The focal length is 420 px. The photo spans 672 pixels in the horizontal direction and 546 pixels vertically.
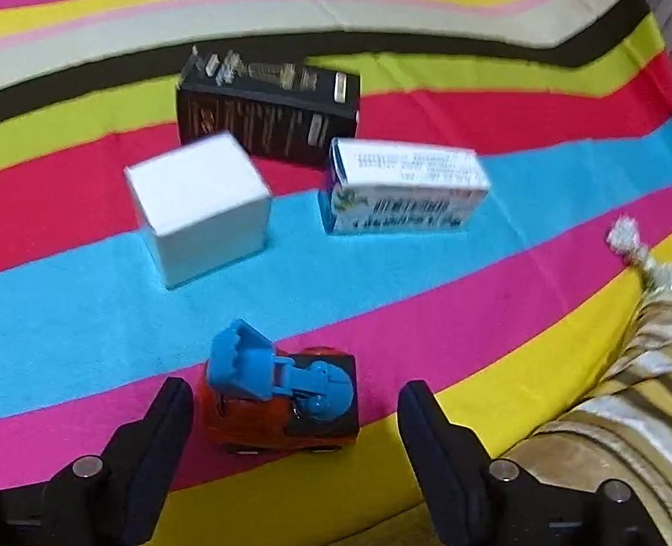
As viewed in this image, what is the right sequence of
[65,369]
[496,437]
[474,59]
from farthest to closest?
[474,59]
[496,437]
[65,369]

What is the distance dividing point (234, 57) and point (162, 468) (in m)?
0.176

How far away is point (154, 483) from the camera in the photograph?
7.7cm

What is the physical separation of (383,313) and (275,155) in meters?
0.091

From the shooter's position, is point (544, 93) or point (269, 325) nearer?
point (269, 325)

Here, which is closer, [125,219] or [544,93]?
[125,219]

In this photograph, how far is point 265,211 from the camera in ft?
0.481

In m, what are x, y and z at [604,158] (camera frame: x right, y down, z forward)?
(0.238, -0.099, 0.300)

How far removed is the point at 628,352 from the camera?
175mm

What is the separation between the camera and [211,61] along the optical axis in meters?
0.170

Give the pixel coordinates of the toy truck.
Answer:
[281, 404]

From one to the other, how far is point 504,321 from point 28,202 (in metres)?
0.235

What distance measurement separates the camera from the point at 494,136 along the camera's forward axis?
0.858 ft

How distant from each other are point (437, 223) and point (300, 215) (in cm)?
6.6

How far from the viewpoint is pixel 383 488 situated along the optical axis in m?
0.138

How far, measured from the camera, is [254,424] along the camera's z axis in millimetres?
115

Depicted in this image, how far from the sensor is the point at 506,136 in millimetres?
266

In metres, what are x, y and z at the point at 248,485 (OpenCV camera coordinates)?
(-0.028, 0.073, 0.127)
